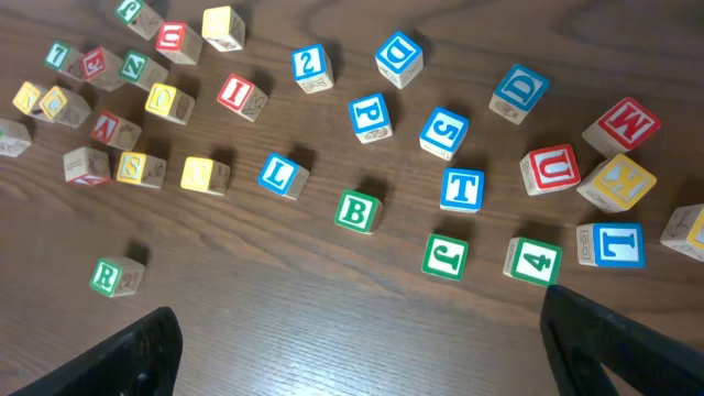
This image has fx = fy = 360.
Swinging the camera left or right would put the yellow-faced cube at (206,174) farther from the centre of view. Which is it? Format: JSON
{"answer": "right"}
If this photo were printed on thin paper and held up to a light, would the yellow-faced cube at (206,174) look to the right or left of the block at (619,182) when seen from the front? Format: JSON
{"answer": "left"}
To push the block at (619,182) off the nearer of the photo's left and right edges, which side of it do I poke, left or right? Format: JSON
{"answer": "left"}
